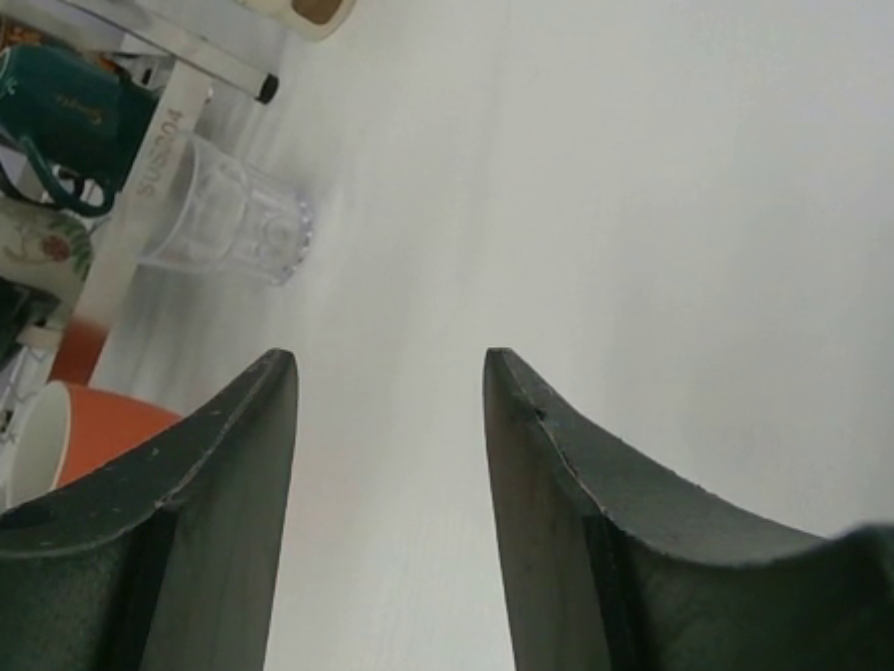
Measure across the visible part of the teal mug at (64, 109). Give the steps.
Actual size: about 8.9 cm
Opposite edges: (36, 173), (86, 61)
Apparent size = sqrt((86 - 36)^2 + (173 - 61)^2) = 123 px
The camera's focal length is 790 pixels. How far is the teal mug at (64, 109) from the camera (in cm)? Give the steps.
Distance from the camera = focal length * actual size / apparent size = 790 * 8.9 / 123 = 57.2 cm
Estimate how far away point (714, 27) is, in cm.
32.2
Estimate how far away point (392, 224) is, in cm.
43.8
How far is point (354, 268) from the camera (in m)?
0.451
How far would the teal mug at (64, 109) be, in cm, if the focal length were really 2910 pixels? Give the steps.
Distance from the camera = focal length * actual size / apparent size = 2910 * 8.9 / 123 = 210.6 cm
